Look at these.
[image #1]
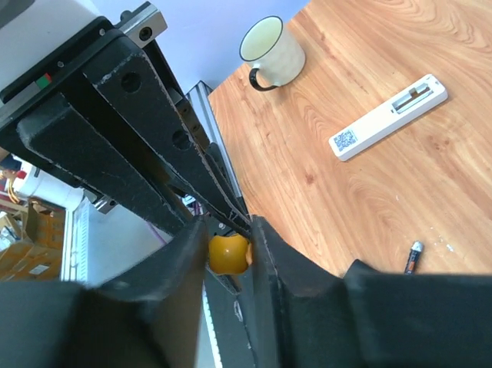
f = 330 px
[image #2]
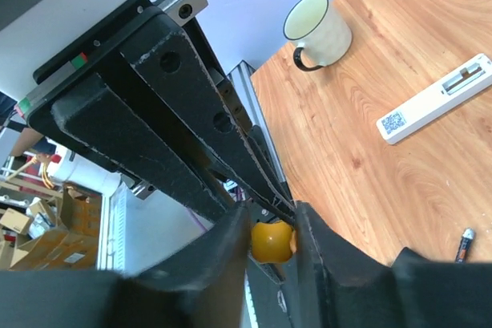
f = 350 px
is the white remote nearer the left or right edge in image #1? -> right
